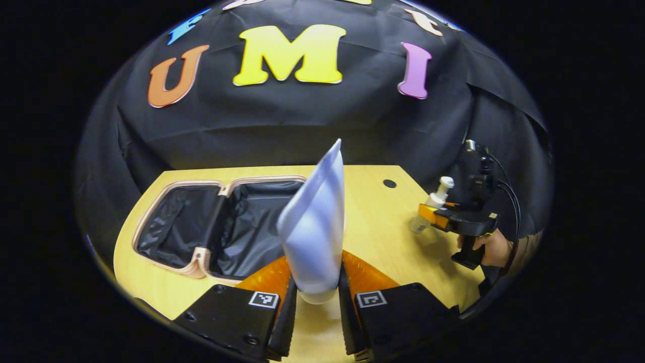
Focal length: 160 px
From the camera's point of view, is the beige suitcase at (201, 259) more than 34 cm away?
no
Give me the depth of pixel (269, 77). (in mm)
approximately 365 mm
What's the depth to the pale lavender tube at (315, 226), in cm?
approximately 7.3 cm
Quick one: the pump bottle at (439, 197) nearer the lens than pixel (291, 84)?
yes
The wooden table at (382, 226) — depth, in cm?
approximately 37.9 cm
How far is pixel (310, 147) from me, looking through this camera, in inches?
approximately 21.5 in
